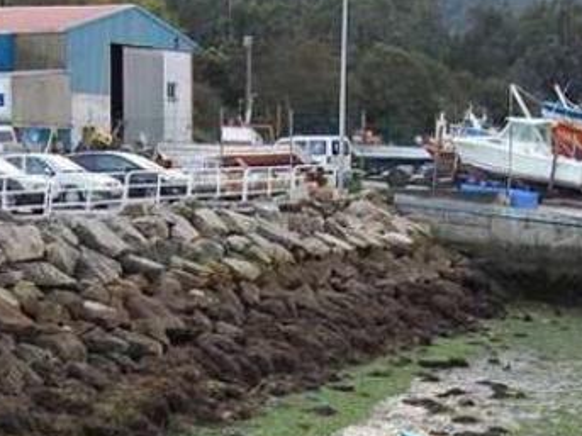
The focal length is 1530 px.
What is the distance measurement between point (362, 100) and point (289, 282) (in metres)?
52.5

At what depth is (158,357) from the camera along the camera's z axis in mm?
18185

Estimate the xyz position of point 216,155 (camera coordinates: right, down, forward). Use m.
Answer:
(-2.05, -1.74, 42.96)

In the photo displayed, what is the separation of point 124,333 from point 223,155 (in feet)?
76.6

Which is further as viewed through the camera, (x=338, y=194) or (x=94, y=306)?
(x=338, y=194)

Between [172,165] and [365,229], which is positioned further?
[172,165]

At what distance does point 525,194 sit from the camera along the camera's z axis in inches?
1364

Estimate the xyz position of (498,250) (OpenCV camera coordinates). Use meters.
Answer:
(4.27, 0.66, 31.41)

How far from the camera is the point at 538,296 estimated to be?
30.6 meters

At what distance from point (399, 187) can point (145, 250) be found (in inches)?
708

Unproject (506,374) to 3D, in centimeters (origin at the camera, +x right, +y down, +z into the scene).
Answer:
(301, 219, 2122)

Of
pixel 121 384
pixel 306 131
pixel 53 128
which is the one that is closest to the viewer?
pixel 121 384

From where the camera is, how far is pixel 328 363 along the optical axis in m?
20.8

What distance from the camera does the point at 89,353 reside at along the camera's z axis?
57.4 feet

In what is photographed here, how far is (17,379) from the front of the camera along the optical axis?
1562cm

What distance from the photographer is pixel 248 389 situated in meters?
18.4

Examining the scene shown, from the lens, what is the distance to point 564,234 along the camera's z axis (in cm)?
3042

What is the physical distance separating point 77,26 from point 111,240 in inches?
1286

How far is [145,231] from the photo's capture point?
23.0 m

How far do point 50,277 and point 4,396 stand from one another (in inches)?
154

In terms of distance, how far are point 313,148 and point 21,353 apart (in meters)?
33.1

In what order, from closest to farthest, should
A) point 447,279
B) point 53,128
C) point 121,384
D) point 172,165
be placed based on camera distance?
point 121,384
point 447,279
point 172,165
point 53,128

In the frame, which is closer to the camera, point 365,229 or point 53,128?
point 365,229
